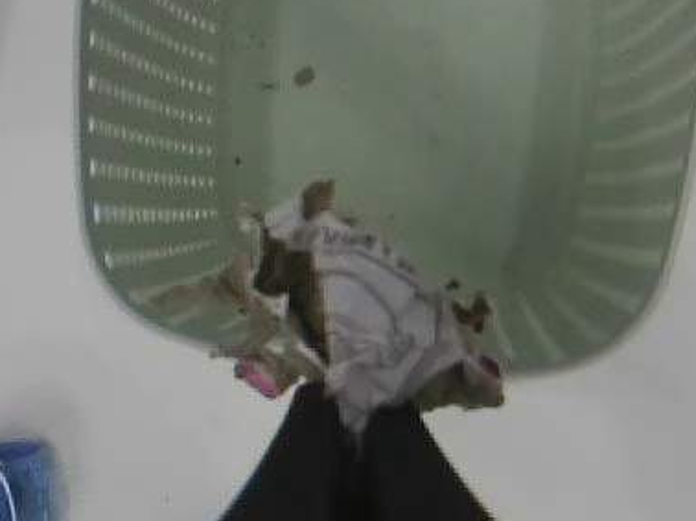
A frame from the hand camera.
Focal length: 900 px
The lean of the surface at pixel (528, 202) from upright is 89°.
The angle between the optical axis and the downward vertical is 7°.
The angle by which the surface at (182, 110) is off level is 78°.
